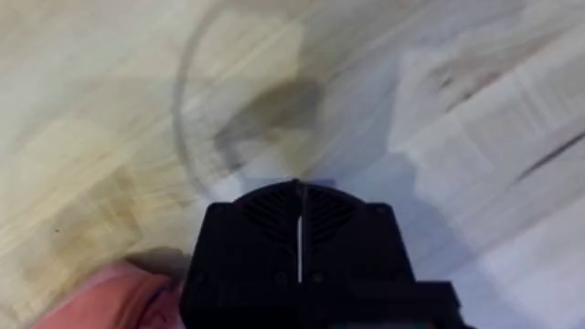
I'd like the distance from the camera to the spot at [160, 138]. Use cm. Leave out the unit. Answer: 21.0
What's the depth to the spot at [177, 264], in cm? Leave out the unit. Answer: 22.7
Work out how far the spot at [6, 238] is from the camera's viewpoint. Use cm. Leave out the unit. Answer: 22.6
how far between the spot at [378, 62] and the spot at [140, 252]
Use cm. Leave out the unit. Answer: 19.8
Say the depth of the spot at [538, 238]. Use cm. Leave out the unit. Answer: 21.6
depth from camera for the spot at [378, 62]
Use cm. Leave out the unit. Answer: 19.7
